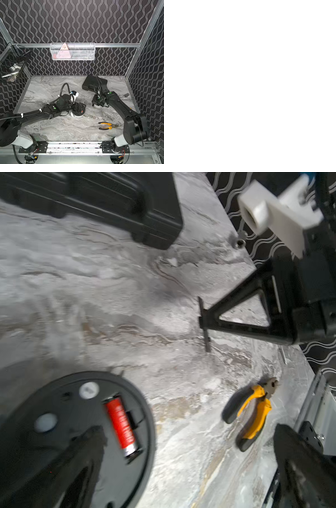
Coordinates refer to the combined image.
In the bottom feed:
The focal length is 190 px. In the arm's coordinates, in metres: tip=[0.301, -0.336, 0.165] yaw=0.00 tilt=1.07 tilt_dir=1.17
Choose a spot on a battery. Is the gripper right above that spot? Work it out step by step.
Battery: at (122, 423)
Where the gripper would land: (126, 436)
Gap right in the image ≈ -0.004 m
Gap up in the image ≈ 0.010 m
Image right, in the arm's axes = (cos(yaw), sin(yaw)) = (cos(0.00), sin(0.00)) = (1.000, 0.000)
Image up, in the arm's axes = (-sin(yaw), cos(yaw)) = (0.000, 1.000)
Move = gap right · image right + gap up · image up = -0.004 · (1.000, 0.000) + 0.010 · (0.000, 1.000) = (-0.004, 0.010) m
Goal = tip + move = (0.301, -0.336) + (-0.004, 0.010) = (0.297, -0.326) m
Distance to move = √((-0.004)² + 0.010²) = 0.011 m
Lined up (within 0.02 m)? 0.011 < 0.02, so yes
